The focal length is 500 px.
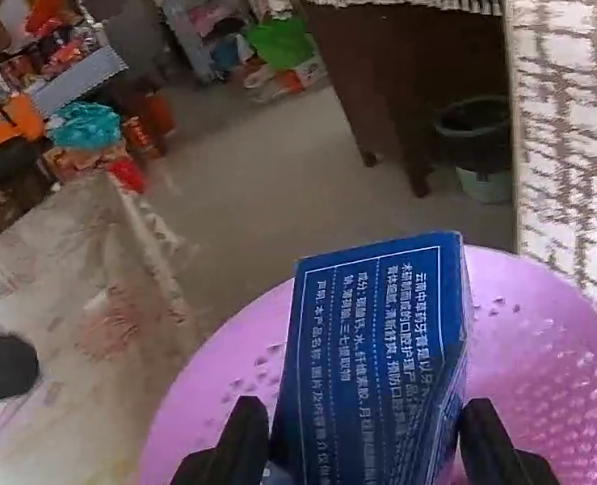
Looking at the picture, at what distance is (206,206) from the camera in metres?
2.245

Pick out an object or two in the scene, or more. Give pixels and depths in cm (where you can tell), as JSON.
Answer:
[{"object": "torn blue carton", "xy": [370, 425], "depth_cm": 10.0}, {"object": "purple perforated waste basket", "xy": [540, 393]}]

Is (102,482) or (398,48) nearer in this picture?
(102,482)

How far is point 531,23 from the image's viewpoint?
0.339 meters

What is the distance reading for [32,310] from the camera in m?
0.439

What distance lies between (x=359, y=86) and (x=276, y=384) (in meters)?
1.416

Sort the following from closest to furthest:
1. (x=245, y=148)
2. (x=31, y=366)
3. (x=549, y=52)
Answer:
(x=31, y=366)
(x=549, y=52)
(x=245, y=148)

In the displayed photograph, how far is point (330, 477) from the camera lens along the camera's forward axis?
0.323 ft

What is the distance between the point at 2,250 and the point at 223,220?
1.427 m

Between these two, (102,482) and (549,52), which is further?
(549,52)

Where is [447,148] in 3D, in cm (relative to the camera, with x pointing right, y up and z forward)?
(42.4, 27.6, 136.7)

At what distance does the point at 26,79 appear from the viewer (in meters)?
2.729

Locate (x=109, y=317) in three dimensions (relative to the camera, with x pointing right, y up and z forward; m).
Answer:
(-0.147, -0.055, 0.361)

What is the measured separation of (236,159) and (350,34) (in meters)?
1.268

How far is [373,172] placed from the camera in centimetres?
187.1

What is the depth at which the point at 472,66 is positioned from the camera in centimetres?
146.8

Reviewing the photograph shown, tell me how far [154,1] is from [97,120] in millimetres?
2563

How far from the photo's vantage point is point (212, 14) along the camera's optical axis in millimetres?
3714
